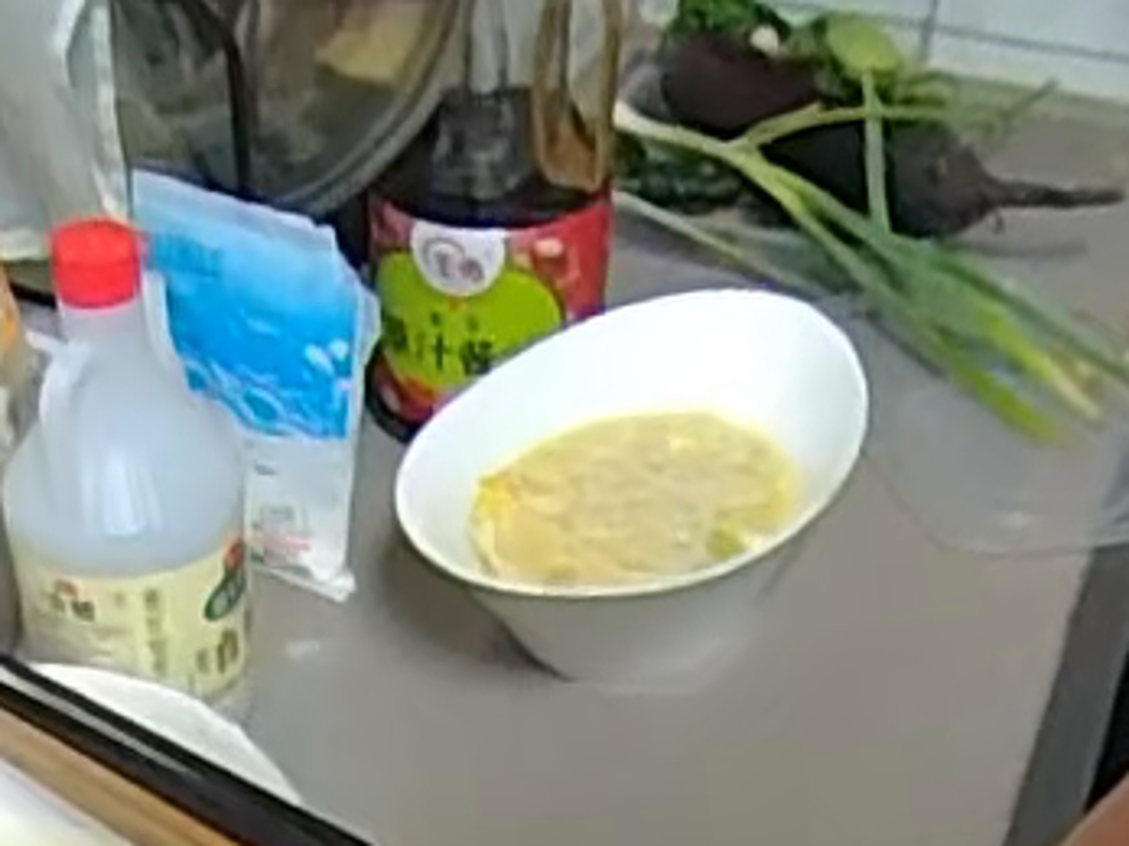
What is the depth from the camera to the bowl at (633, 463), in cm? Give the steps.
Opposite edges: (394, 478), (850, 475)
Physical span across the view ≈ 19.1 cm
Span in pixels = √((850 − 394)² + (478 − 475)²) = 456 px
Focal length ≈ 1910 px
Distance from the camera = focal length × physical span ÷ span in pixels = 1910 × 19.1 ÷ 456 = 80.0 cm
